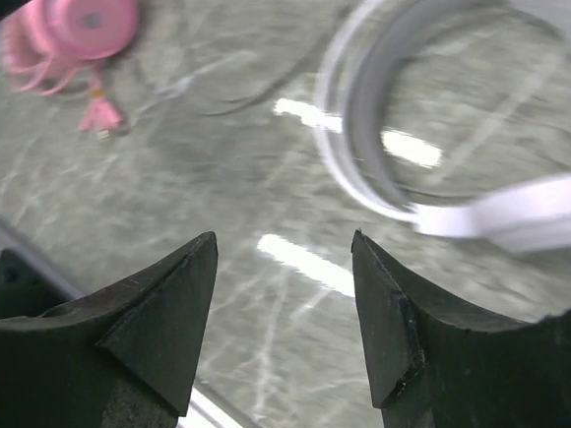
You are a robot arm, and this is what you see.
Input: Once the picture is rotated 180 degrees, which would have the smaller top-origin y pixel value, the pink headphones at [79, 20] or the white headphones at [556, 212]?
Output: the white headphones
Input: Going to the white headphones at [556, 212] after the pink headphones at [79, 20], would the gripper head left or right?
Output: right
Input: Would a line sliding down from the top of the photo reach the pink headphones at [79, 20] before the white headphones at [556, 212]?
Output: yes
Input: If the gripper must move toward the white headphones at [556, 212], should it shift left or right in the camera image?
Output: right
